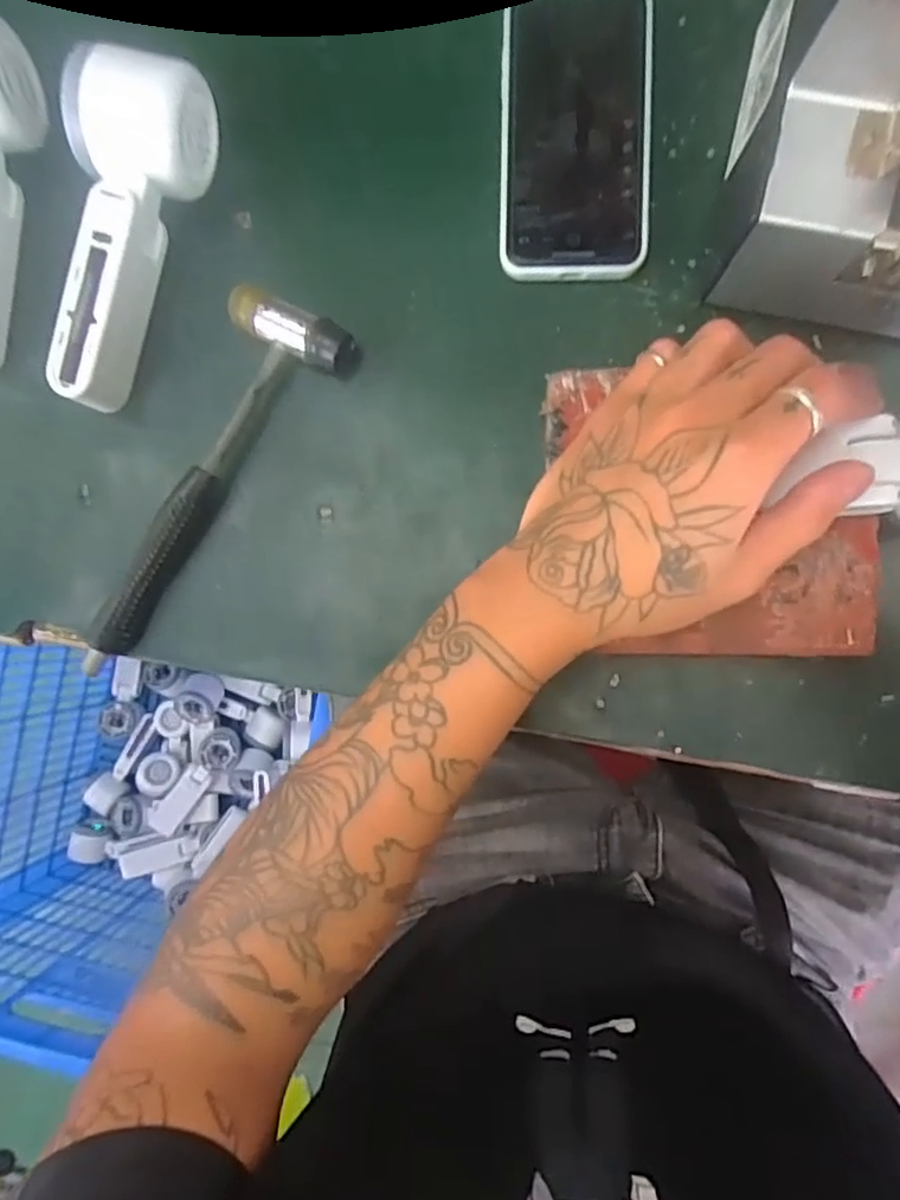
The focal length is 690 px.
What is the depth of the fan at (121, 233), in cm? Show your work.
Endpoints: (135, 48), (117, 412)
True size ~ 18.2 cm
Size in pixels = sqrt((135 - 117)**2 + (412 - 48)**2) = 364 px
Depth = focal length * true size / size in pixels = 690 * 18.2 / 364 = 34.5 cm
